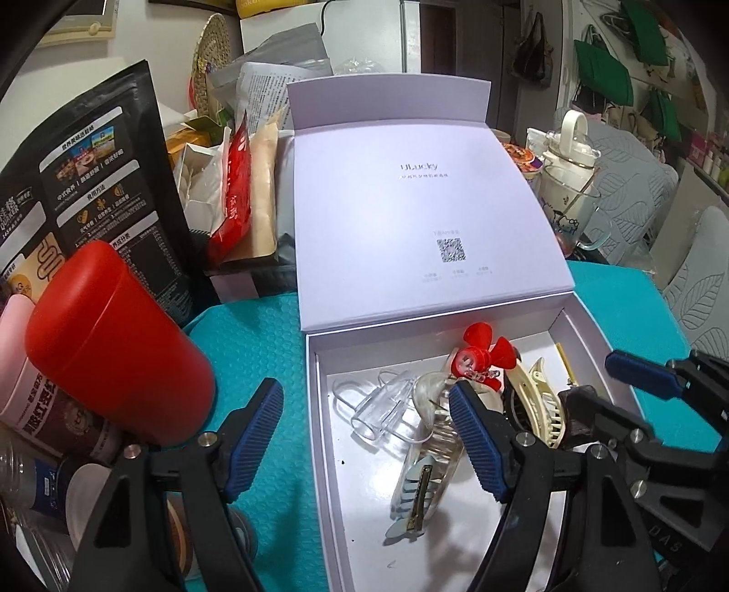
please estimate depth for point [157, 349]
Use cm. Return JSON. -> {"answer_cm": 14.5}
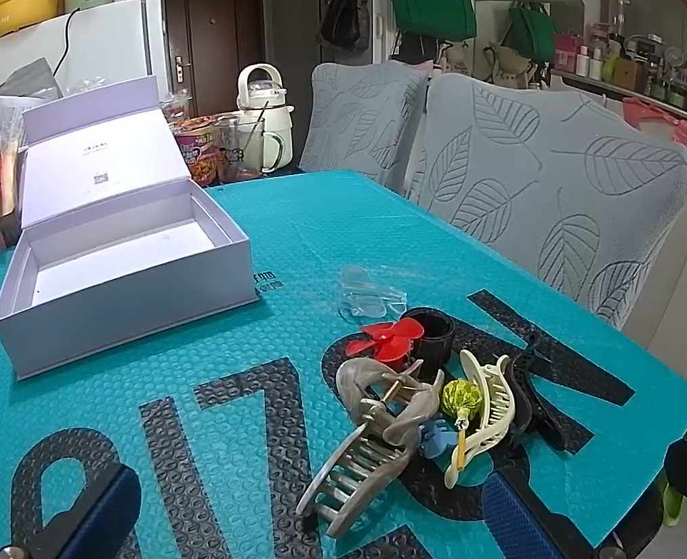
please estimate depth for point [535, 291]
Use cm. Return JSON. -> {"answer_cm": 37.2}
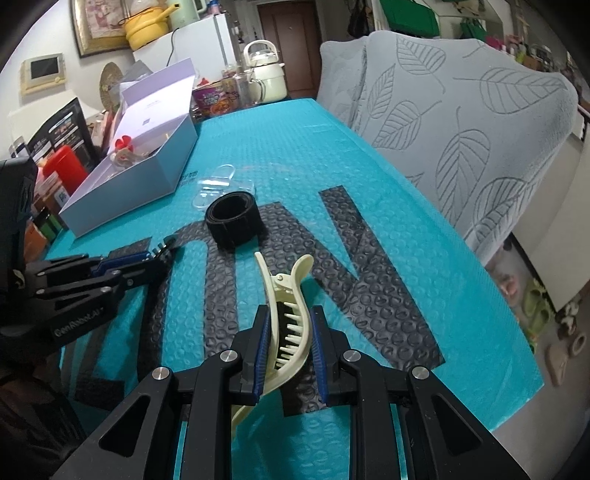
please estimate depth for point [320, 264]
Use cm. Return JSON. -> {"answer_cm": 15.3}
